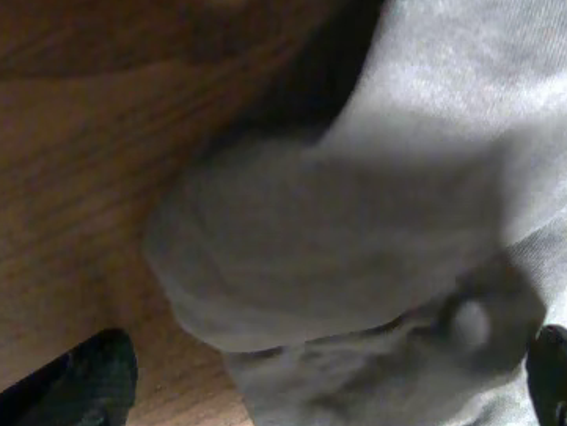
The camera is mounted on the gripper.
How far should the end effector advance along its axis to be level with the grey cloth at (566, 167)?
20 millimetres

the move, not forward, that aims the claw at the grey cloth at (566, 167)?
47 millimetres to the right, 29 millimetres up

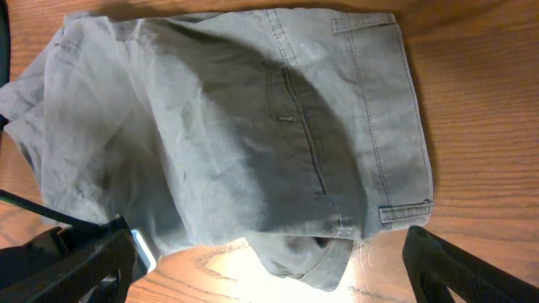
How far should the end effector advance along its axis to be level with the grey cloth at (220, 125)?
116 millimetres

the move, not forward, that aims the claw at the grey cloth at (220, 125)?
34 millimetres to the left, 5 millimetres up

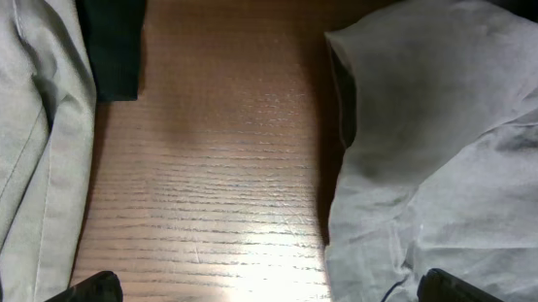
How far should the end effector advance along its axis to be level with the grey cloth at (457, 200)?
99 millimetres

